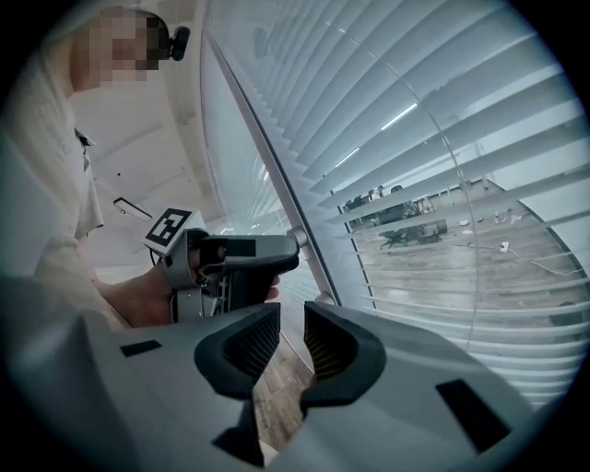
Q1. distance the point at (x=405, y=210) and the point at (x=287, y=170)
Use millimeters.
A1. Going straight from the point at (x=405, y=210) to the point at (x=287, y=170) covers 141 mm.

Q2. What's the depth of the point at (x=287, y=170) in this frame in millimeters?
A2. Seen from the camera, the point at (x=287, y=170) lies at a depth of 172 mm.

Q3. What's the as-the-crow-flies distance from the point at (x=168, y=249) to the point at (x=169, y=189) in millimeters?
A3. A string stretched from the point at (x=168, y=249) to the point at (x=169, y=189) would measure 3769 mm.

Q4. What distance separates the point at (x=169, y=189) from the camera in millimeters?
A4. The picture puts the point at (x=169, y=189) at a depth of 2492 mm.

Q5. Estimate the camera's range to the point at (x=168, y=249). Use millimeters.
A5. In this image, the depth of the point at (x=168, y=249) is roughly 117 mm.

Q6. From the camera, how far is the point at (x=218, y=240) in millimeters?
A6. Along the camera's viewing axis, the point at (x=218, y=240) is 139 mm out.

